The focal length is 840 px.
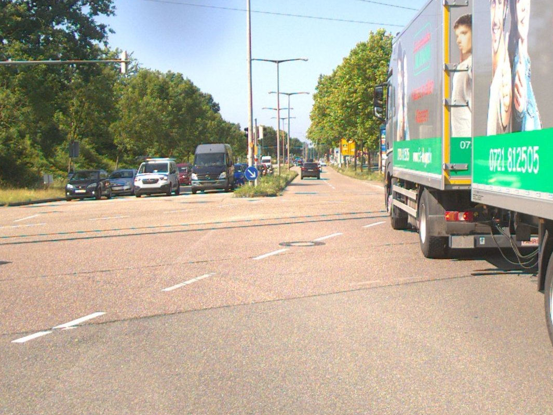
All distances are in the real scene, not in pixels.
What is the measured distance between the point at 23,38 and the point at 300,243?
38738 millimetres

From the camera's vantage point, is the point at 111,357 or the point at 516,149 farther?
the point at 516,149

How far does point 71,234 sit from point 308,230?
204 inches

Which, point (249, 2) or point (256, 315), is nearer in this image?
point (256, 315)

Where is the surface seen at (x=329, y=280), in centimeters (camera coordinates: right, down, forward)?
(69, 89, 1076)

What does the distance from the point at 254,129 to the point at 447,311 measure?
105 feet

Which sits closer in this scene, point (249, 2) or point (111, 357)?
point (111, 357)

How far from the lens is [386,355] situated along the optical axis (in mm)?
6693

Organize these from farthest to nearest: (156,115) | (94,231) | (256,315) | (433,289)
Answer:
(156,115), (94,231), (433,289), (256,315)

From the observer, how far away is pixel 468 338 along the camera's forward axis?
717 cm

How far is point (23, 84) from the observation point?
146ft

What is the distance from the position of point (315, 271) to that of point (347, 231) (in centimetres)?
566

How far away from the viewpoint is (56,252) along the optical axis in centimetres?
1505

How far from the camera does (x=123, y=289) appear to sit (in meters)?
10.5

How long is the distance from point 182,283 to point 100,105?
52.1 metres

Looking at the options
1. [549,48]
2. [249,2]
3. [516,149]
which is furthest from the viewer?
[249,2]

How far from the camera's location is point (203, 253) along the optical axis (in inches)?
559

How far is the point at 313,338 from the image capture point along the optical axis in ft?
24.3

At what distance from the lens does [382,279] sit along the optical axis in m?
10.7

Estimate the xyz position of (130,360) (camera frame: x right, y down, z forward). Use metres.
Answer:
(-1.16, 1.16, 6.82)

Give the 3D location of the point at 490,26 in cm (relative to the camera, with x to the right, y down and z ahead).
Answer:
(214, -172, 820)

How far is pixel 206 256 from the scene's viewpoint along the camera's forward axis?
1366cm

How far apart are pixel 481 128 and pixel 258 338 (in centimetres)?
321
